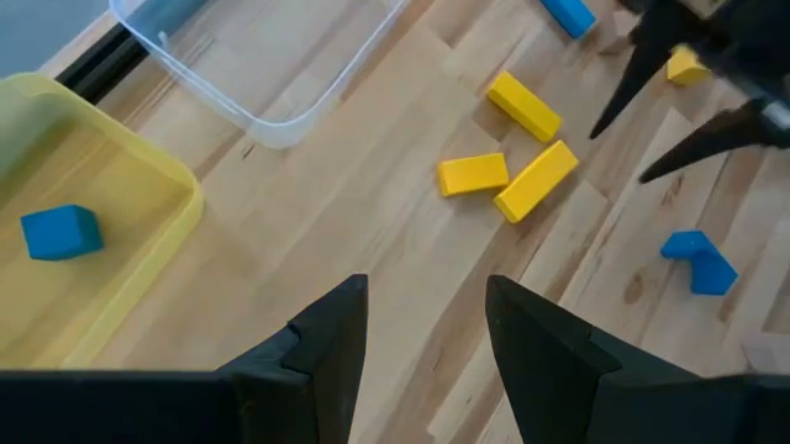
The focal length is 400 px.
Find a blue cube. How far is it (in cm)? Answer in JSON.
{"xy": [61, 231], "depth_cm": 25.5}
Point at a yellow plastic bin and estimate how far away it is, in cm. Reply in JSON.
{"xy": [93, 296], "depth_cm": 28.3}
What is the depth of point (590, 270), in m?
0.383
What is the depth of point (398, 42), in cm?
36.3
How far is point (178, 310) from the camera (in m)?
0.295
